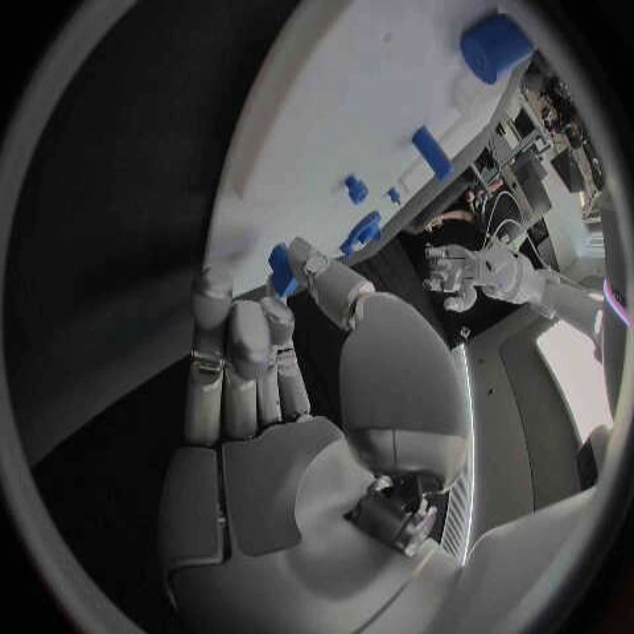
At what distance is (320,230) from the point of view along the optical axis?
0.186 meters

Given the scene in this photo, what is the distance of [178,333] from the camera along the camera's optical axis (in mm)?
156

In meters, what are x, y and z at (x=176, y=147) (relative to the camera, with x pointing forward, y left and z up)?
(0.045, 0.053, 0.053)

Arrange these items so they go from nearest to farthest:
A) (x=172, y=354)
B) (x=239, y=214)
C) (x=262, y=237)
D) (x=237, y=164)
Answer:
1. (x=237, y=164)
2. (x=239, y=214)
3. (x=262, y=237)
4. (x=172, y=354)

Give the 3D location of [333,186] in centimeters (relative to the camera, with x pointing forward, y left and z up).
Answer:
(10.8, -1.4, 7.0)

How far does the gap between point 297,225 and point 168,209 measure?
103 mm

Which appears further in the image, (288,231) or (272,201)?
(288,231)

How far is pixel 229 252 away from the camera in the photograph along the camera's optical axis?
0.115 metres

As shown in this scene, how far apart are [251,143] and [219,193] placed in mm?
29

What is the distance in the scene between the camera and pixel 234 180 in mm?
67

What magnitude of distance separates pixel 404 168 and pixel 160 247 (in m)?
0.240

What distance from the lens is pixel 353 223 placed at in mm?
233

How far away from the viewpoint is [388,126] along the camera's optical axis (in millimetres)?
78

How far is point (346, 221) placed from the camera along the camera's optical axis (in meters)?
0.210

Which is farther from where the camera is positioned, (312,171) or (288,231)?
(288,231)

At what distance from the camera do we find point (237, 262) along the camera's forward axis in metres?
0.131

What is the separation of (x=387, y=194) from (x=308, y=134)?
0.204m
